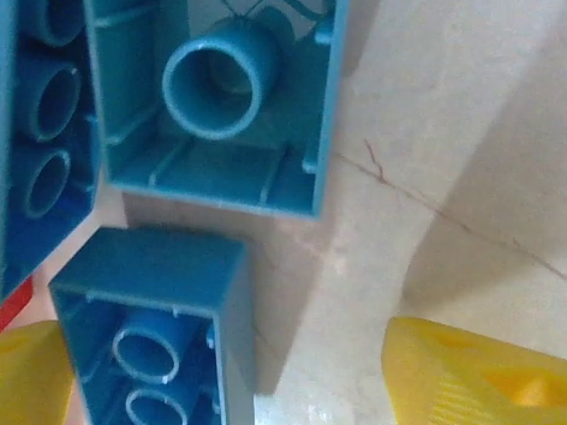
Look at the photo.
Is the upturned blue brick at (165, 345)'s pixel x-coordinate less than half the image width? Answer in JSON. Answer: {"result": "yes"}
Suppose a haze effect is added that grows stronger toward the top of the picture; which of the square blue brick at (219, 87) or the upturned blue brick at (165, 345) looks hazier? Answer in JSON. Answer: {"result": "the square blue brick"}
